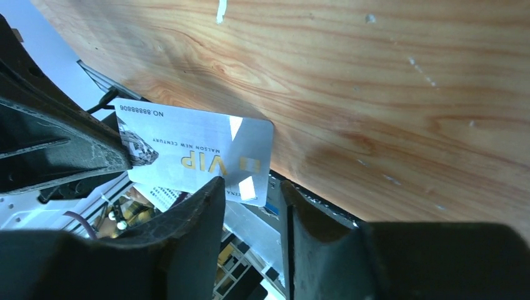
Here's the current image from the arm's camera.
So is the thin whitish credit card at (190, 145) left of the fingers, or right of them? Left.
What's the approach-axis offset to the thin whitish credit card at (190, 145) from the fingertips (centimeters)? 1.2 cm.
